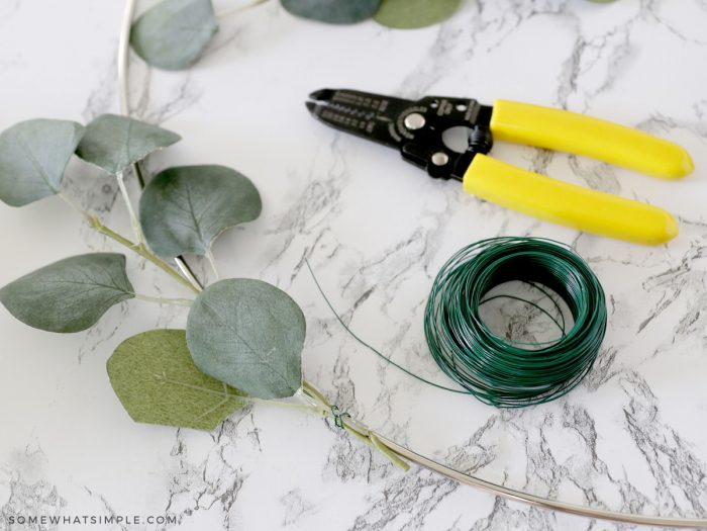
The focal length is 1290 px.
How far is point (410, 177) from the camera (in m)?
0.562
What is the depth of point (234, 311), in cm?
50.3
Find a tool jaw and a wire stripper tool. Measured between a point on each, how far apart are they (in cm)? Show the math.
Tool jaw: pixel (409, 125), depth ≈ 55.7 cm
Wire stripper tool: pixel (506, 177), depth ≈ 53.4 cm
Offset in the image plane ≈ 4.6 cm
Depth offset = 55.7 - 53.4 = 2.3 cm
Straight-line distance = √(offset in the image plane² + depth offset²) = √(4.6² + 2.3²) = 5.1 cm
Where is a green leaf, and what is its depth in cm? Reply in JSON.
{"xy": [168, 383], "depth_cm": 51.4}
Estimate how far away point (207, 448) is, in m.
0.515
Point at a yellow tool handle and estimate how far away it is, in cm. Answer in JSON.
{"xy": [567, 203], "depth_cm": 52.8}
